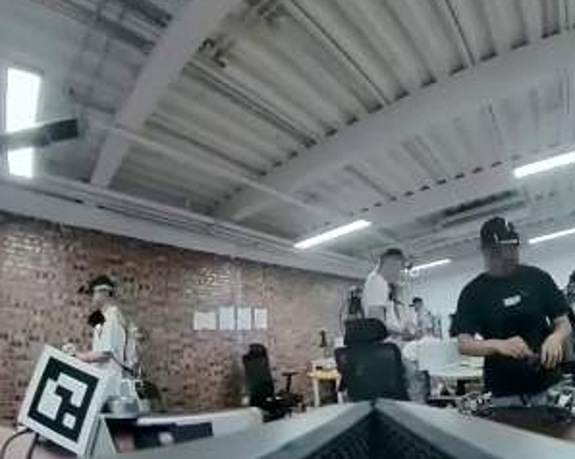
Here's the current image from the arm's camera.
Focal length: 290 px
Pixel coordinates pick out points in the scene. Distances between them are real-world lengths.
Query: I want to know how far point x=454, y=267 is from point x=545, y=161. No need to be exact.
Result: 3.3 metres
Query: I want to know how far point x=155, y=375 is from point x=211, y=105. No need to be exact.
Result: 2.9 metres
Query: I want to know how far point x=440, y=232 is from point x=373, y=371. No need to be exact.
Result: 3.4 metres
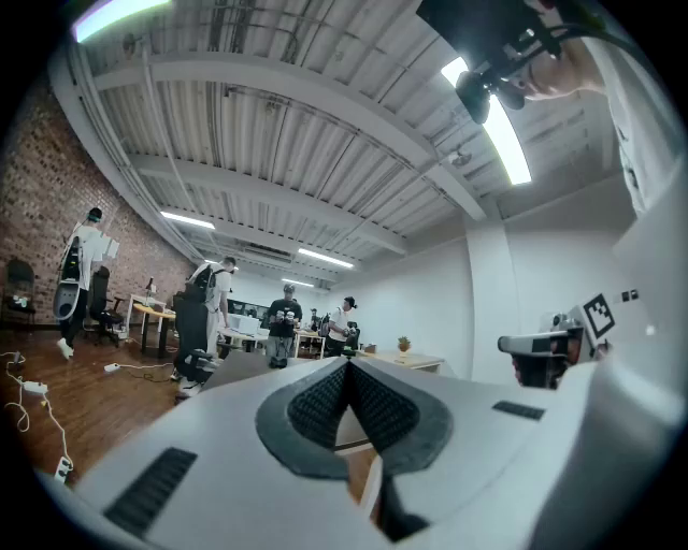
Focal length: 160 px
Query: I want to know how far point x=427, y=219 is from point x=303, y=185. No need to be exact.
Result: 2.1 metres
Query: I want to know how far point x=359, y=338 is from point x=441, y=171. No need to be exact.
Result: 3.8 metres
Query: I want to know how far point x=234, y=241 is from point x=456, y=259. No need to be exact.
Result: 5.3 metres
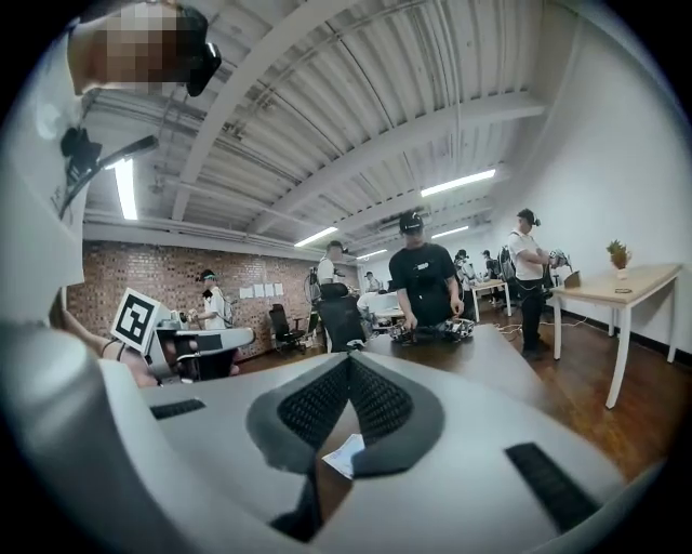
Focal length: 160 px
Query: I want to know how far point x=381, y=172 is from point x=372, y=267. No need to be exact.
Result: 3.6 metres
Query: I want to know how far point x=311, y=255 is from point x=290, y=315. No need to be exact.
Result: 2.0 metres
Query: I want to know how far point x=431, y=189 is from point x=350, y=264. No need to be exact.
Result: 3.8 metres
